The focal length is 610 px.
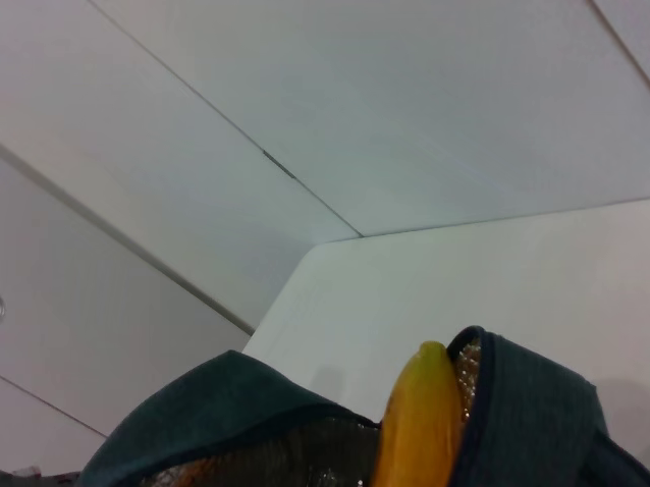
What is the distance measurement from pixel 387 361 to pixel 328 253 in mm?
249

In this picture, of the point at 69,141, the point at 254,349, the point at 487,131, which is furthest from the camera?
the point at 69,141

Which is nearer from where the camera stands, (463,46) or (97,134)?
(463,46)

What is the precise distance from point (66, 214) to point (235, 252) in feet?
1.773

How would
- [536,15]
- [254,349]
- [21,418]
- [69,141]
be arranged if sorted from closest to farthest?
[536,15] → [254,349] → [69,141] → [21,418]

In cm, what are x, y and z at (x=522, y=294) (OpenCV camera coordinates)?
(14.0, 3.7, 43.9)

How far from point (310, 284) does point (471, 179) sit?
0.908 feet

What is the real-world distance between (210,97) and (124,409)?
1.000m

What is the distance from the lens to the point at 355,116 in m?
0.504

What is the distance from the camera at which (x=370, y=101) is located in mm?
477

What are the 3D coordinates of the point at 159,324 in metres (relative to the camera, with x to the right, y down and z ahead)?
(-0.376, 0.184, 1.410)

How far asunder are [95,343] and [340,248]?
847mm

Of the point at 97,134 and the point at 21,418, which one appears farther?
the point at 21,418

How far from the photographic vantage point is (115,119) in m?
0.751

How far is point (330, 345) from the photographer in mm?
591

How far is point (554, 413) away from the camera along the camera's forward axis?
0.626 feet

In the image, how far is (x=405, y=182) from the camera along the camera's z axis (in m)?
0.548

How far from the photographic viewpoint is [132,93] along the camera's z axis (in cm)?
66.7

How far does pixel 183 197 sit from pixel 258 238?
0.396 feet

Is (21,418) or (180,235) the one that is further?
(21,418)

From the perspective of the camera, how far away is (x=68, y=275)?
1.327 meters

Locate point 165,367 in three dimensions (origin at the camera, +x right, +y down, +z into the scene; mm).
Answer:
(-365, 284, 1421)

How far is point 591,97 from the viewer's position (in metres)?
0.370
